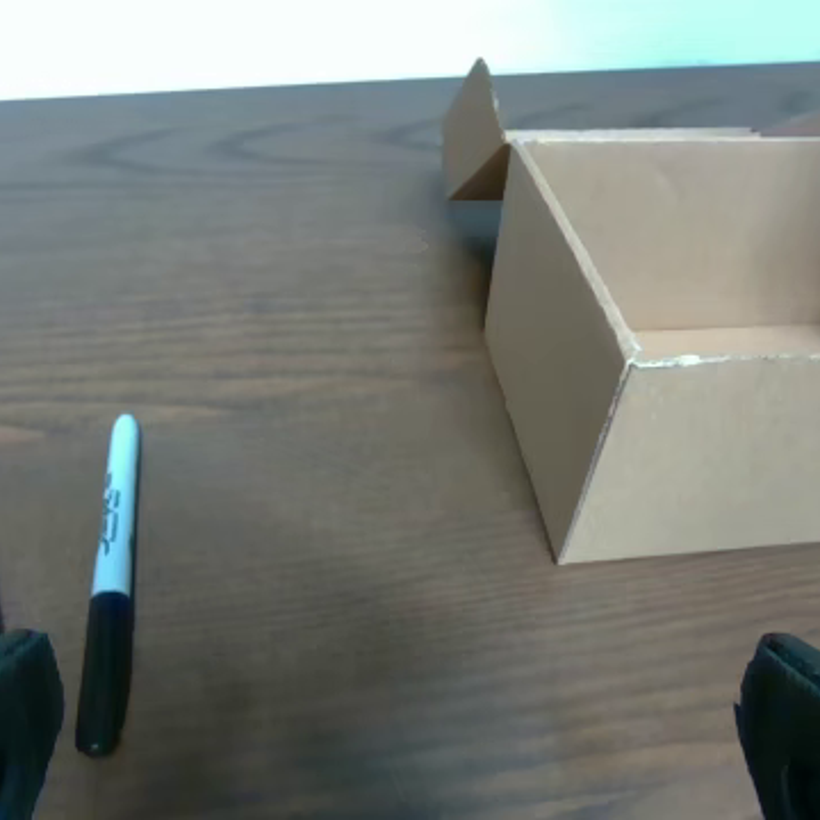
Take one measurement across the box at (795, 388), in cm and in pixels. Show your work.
Real size ≈ 17.2 cm
Endpoints: (774, 129), (808, 540)
Apparent size = √((808 − 774)² + (540 − 129)²) = 412 px
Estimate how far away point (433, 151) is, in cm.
50.4
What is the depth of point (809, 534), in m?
0.28
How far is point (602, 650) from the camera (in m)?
0.25
